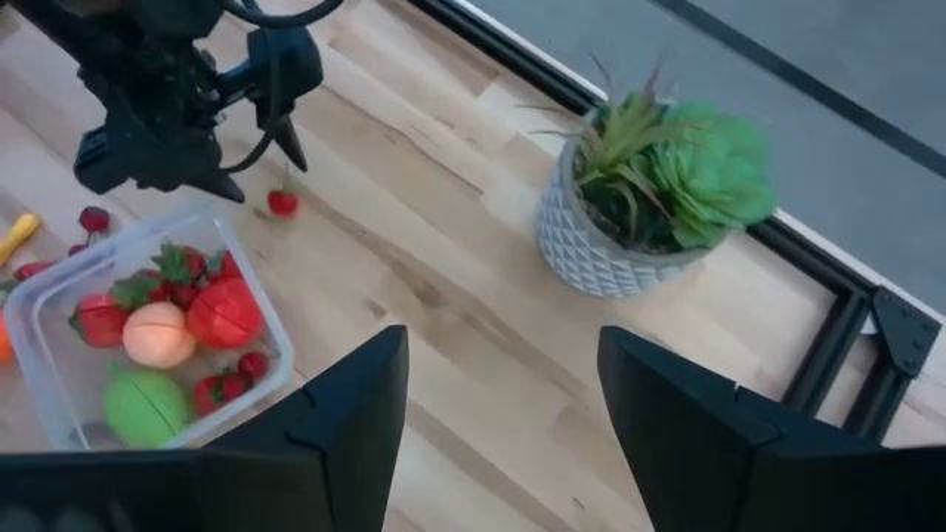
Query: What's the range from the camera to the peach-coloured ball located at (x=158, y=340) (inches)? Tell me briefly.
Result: Maybe 14.3 inches.
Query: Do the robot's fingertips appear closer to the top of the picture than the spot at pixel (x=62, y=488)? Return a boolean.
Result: True.
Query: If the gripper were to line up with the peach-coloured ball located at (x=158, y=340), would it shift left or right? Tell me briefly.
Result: Left, that's it.
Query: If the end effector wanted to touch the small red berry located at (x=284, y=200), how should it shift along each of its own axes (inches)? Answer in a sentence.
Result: In the end effector's own frame, reaching the small red berry located at (x=284, y=200) takes a move of 7.1 inches to the left, 1.7 inches down and 13.1 inches forward.
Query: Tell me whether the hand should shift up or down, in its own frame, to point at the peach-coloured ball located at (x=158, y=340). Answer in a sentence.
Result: To aim directly at the peach-coloured ball located at (x=158, y=340), the end effector must shift, in its own frame, down.
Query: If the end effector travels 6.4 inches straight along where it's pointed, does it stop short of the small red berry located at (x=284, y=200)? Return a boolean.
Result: True
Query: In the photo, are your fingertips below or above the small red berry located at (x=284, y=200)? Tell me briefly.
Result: The fingertips appear below the small red berry located at (x=284, y=200) in the photo.
